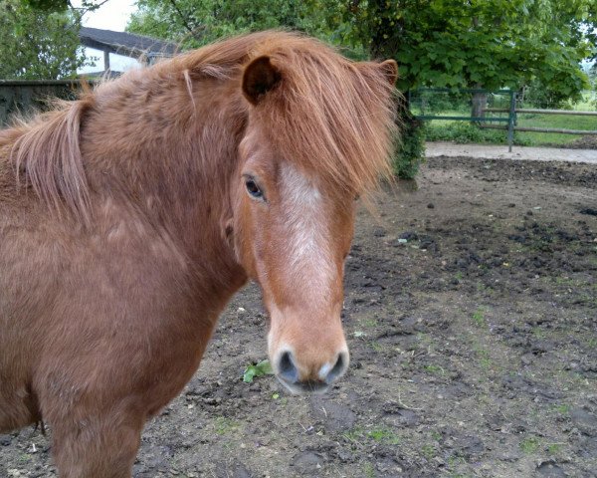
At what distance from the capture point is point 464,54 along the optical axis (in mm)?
6832

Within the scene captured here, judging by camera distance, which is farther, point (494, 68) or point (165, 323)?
point (494, 68)

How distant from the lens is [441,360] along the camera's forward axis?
13.3 feet

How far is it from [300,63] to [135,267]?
3.16ft

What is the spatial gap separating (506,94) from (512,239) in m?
11.7

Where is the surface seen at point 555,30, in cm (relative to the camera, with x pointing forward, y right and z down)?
(740, 361, -293)

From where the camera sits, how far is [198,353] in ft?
7.22

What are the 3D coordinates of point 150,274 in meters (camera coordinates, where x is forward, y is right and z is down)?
(2.00, -0.56, 0.13)

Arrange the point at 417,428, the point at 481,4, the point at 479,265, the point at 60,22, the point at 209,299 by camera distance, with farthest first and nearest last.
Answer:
the point at 60,22, the point at 481,4, the point at 479,265, the point at 417,428, the point at 209,299

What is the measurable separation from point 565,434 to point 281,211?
265cm

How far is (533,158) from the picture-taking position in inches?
537

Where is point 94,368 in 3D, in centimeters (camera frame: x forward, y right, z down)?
(187, -73, 46)

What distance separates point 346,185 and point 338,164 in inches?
3.1

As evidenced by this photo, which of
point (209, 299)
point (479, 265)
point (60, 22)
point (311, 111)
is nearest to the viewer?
point (311, 111)

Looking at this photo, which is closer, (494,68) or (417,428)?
(417,428)

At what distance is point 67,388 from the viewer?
1.87 meters

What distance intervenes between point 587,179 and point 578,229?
4278mm

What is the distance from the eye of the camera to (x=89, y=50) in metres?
29.4

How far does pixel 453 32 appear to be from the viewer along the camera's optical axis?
7316 mm

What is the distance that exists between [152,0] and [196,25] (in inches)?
147

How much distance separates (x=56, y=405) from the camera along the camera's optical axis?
6.22 ft

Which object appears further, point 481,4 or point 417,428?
point 481,4

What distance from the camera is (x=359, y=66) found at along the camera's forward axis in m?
2.03
